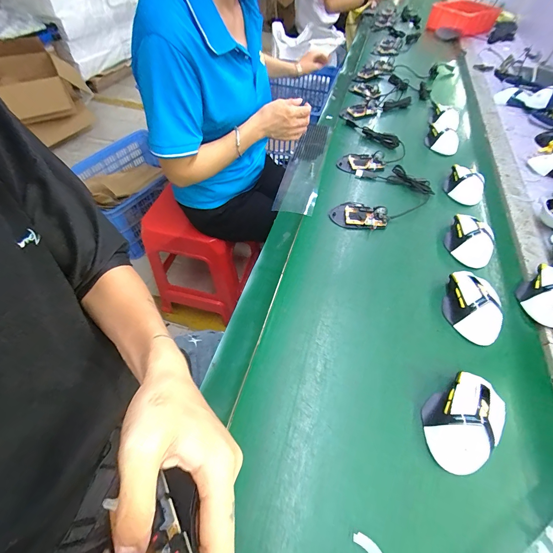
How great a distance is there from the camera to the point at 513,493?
0.320 m

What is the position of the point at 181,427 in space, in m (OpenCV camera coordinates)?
(-0.060, 0.095, 0.177)

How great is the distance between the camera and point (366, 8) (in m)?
1.379

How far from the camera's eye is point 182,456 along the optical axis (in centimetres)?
17.0

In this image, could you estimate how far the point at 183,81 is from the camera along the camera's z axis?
498 millimetres

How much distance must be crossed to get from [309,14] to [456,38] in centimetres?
67.3

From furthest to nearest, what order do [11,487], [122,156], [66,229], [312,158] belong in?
[122,156]
[312,158]
[66,229]
[11,487]

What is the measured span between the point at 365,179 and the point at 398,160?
0.338ft

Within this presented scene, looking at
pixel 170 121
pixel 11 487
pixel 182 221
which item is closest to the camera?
pixel 11 487

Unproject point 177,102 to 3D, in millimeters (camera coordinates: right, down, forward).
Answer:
(-180, -317, 516)

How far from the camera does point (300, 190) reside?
60.2 centimetres

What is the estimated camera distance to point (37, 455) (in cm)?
21.1

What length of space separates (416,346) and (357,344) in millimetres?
84

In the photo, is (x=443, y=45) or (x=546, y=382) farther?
(x=443, y=45)

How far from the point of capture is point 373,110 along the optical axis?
2.635ft

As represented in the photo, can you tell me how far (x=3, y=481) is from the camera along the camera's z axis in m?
0.187

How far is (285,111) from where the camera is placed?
60.3 centimetres

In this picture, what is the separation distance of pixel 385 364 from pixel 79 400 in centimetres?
35.9

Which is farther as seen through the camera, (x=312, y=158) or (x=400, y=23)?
(x=400, y=23)

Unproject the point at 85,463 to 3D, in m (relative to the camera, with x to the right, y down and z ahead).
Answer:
(-0.176, 0.172, 0.260)

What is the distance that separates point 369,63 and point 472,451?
49.19 inches

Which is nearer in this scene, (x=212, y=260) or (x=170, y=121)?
(x=170, y=121)

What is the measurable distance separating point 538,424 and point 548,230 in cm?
38.0
